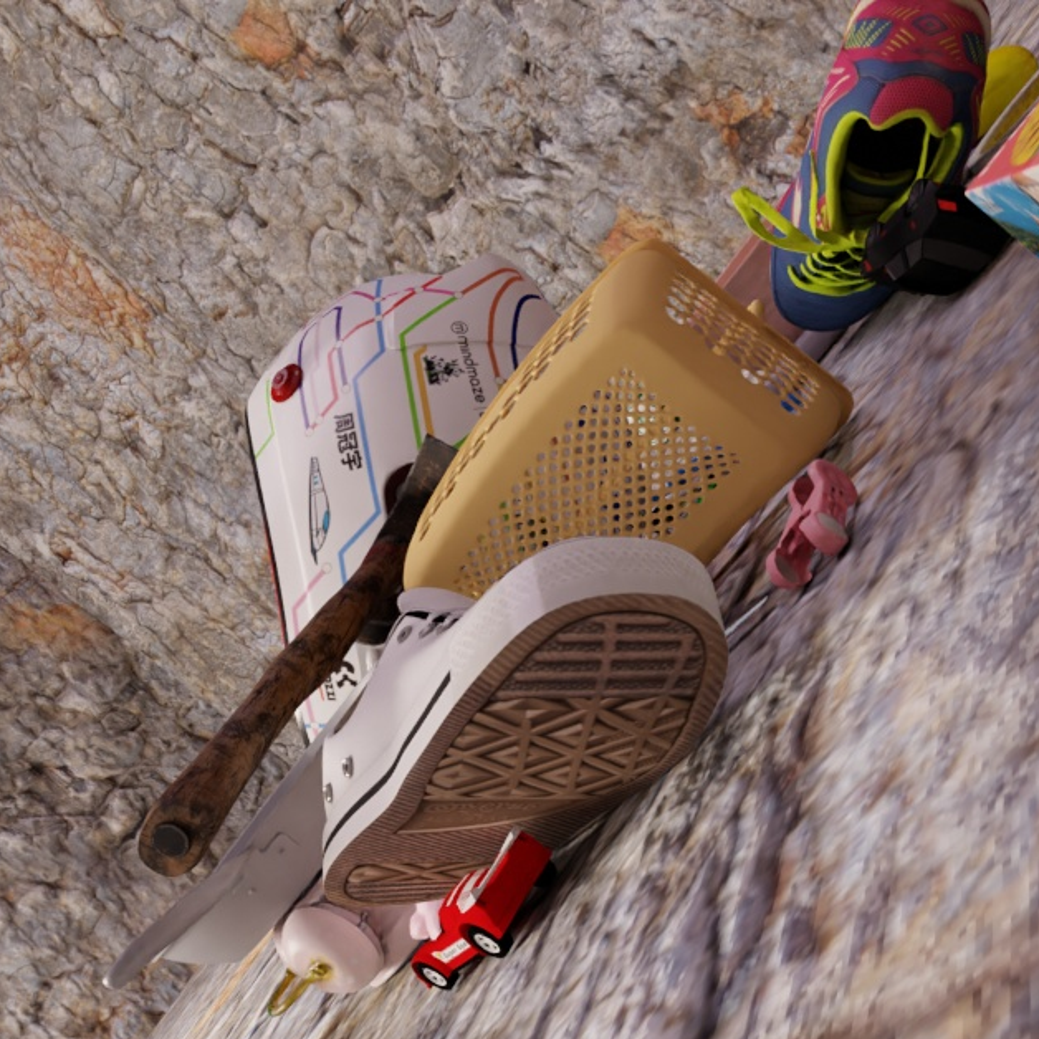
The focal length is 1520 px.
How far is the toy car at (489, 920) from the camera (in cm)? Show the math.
Edge pixels: (523, 831), (442, 990)
Actual size parallel to the image plane ≈ 6.5 cm
Size in the image = √((523 - 442)² + (990 - 831)²) = 178 px
Distance = focal length × actual size / size in the image = 1520 × 6.5 / 178 = 55.5 cm
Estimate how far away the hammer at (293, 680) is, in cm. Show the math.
Edge pixels: (454, 452), (148, 867)
Actual size parallel to the image plane ≈ 23.0 cm
Size in the image = √((454 - 148)² + (867 - 452)²) = 516 px
Distance = focal length × actual size / size in the image = 1520 × 23.0 / 516 = 67.8 cm
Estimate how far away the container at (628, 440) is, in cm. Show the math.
Edge pixels: (680, 253), (407, 588)
Actual size parallel to the image plane ≈ 19.3 cm
Size in the image = √((680 - 407)² + (588 - 253)²) = 432 px
Distance = focal length × actual size / size in the image = 1520 × 19.3 / 432 = 67.9 cm
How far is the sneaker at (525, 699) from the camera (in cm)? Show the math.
Edge pixels: (320, 773), (727, 645)
Actual size parallel to the image plane ≈ 15.1 cm
Size in the image = √((727 - 320)² + (773 - 645)²) = 427 px
Distance = focal length × actual size / size in the image = 1520 × 15.1 / 427 = 53.8 cm
